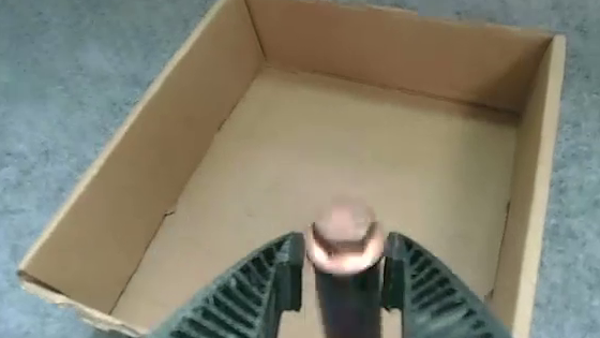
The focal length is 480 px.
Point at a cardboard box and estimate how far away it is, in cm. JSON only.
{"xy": [295, 102], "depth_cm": 24.8}
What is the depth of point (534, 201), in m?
0.150
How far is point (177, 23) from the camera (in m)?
0.300
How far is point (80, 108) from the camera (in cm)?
26.3
